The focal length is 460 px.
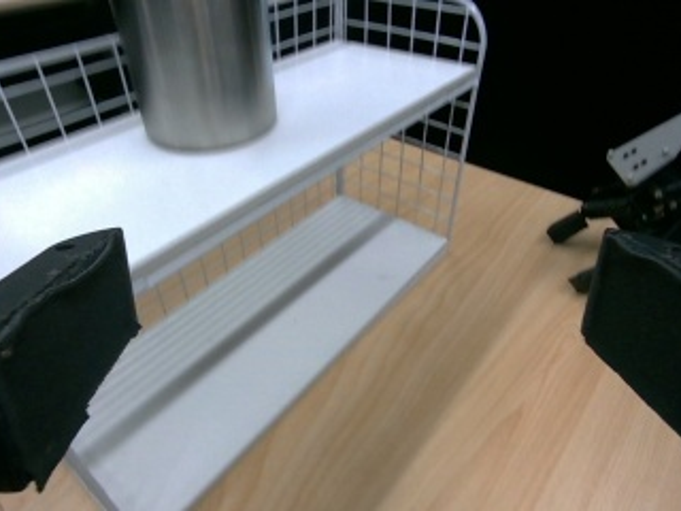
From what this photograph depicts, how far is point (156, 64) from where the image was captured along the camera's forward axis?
24.2 centimetres

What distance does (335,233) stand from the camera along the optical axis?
0.539 m

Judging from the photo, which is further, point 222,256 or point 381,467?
point 222,256

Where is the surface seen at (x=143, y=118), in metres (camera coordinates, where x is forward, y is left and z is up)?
(0.276, 0.120, 0.084)

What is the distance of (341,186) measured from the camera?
600 mm

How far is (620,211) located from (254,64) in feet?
1.283

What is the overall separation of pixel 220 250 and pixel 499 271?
312 mm

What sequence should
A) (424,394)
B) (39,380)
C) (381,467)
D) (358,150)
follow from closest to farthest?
(39,380), (358,150), (381,467), (424,394)

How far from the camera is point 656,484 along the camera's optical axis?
1.084ft

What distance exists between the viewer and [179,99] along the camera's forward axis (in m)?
0.252

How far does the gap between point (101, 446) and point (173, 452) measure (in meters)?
0.055

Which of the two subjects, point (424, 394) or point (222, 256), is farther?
point (222, 256)

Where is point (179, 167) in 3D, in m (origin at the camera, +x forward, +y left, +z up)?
(0.262, 0.093, 0.051)

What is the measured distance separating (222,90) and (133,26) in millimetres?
54

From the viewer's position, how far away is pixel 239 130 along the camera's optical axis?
0.271 metres

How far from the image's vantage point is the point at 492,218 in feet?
1.933

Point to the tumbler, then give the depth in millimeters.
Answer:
(194, 67), 242 millimeters

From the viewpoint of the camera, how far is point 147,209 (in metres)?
0.231
